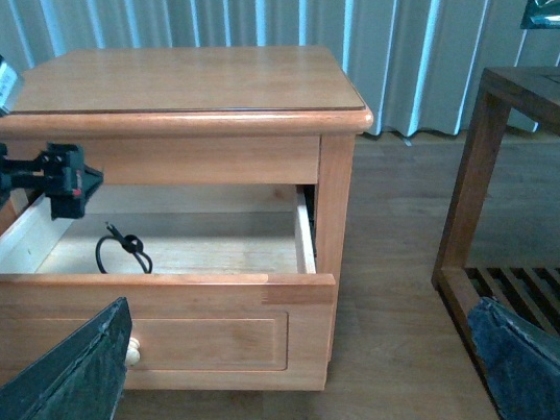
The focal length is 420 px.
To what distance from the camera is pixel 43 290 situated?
1.117ft

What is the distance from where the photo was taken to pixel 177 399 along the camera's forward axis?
0.680m

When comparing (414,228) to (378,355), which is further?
(414,228)

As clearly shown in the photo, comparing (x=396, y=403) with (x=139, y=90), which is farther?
(x=396, y=403)

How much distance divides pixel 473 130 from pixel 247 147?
1.513ft

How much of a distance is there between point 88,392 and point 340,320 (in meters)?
0.790

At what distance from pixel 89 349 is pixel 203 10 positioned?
1.503 metres

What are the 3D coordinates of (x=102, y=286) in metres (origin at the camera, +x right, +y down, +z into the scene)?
(-0.148, 0.064, 0.338)

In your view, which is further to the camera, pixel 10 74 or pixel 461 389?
pixel 461 389

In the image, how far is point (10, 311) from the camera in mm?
352

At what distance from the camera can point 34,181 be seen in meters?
0.293

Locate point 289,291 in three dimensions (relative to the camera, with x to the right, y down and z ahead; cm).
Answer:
(0.7, 6.7, 34.3)

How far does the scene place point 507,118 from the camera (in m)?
0.701

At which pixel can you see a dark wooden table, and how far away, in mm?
[476,173], 757 mm

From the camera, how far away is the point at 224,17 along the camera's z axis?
4.590 feet

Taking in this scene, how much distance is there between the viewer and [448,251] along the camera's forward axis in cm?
85.8

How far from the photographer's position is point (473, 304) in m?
0.793

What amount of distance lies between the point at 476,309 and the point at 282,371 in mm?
327
